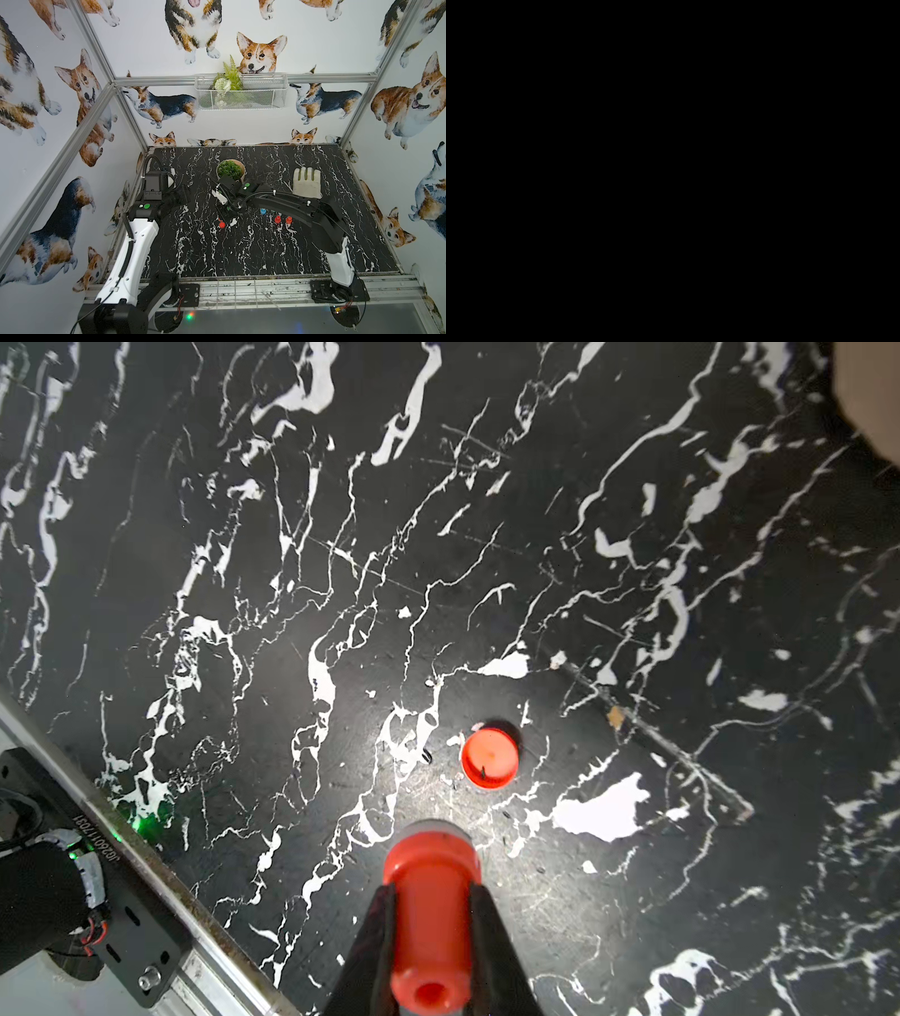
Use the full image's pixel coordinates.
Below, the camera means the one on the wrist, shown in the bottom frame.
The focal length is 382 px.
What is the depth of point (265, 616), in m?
0.209
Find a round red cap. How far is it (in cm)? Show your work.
Pixel: (490, 758)
Opposite edges: (461, 758), (518, 758)
Apparent span = 518 - 461 = 57 px
Real span ≈ 2.7 cm
Depth = focal length * real span / apparent span = 382 * 2.7 / 57 = 18.1 cm
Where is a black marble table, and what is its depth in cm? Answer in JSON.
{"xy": [262, 519], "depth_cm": 20.2}
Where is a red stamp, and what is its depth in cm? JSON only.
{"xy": [433, 925], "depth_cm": 7.7}
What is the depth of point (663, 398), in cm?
14.5
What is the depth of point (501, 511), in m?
0.167
